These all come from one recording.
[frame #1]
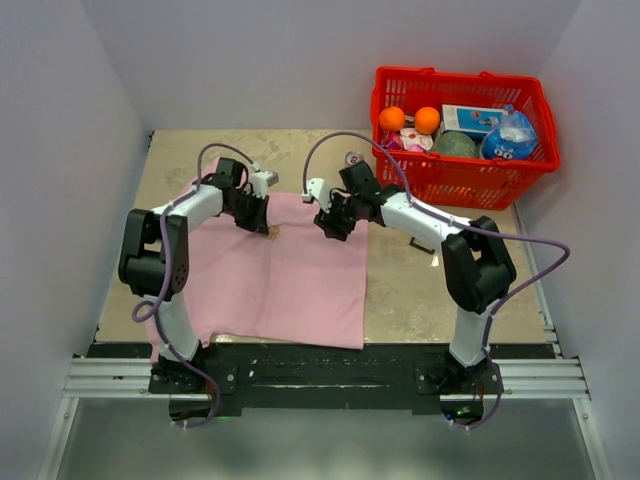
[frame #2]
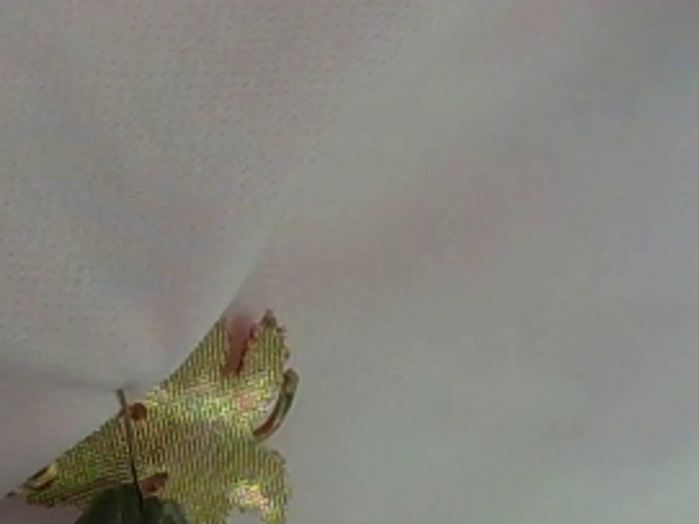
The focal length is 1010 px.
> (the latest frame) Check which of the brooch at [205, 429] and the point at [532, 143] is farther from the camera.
point at [532, 143]
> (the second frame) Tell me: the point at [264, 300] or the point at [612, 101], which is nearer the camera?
point at [264, 300]
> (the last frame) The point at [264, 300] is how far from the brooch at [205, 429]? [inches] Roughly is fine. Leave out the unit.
1
